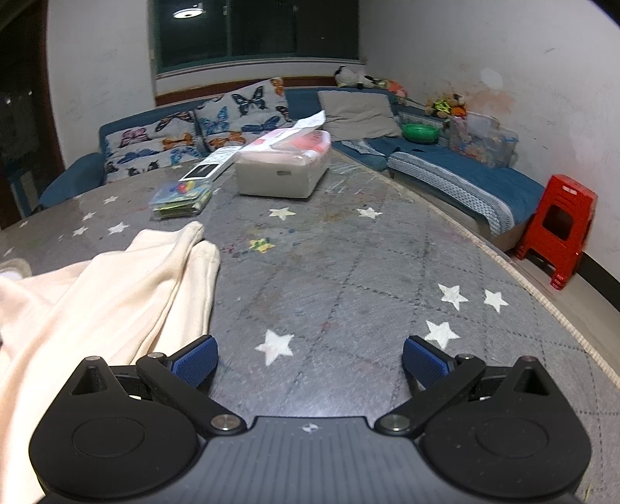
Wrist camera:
depth to point 310,259: 229 mm
measured depth of point 546,228: 1126 mm
camera depth of point 124,254: 199 mm
further back: point 524,441 or point 413,114: point 413,114
point 219,283 distance from viewpoint: 207 mm
